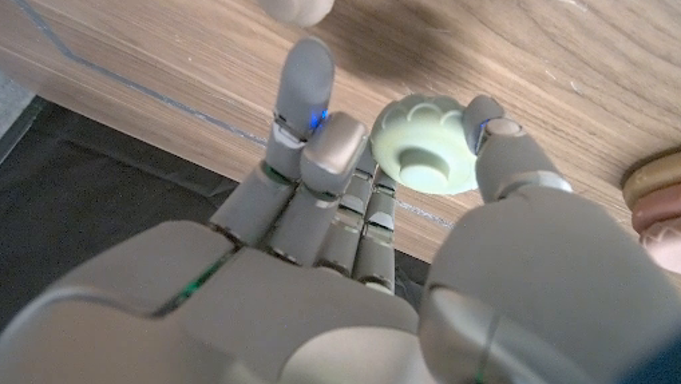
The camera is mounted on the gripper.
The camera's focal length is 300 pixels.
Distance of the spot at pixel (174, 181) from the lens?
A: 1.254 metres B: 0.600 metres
B
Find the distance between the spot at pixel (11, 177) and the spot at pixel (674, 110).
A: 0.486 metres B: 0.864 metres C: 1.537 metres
B
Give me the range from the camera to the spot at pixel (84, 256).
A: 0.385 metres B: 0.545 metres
B
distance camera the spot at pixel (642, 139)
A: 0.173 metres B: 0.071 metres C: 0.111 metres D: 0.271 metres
A
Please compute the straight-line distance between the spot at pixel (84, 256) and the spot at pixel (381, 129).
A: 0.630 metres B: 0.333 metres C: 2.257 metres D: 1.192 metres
A
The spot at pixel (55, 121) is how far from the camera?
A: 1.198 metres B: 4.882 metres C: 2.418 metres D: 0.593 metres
D
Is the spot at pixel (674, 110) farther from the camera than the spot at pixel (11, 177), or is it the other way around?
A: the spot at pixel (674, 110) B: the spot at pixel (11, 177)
B
